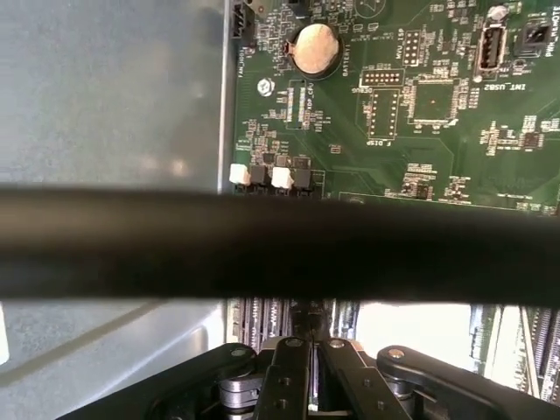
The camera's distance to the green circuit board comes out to 5.4 inches.
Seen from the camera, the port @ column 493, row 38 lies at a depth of 4.5 inches.
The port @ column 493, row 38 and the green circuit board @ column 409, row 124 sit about 1.5 inches from each other.
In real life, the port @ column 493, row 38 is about 0.6 inches long.
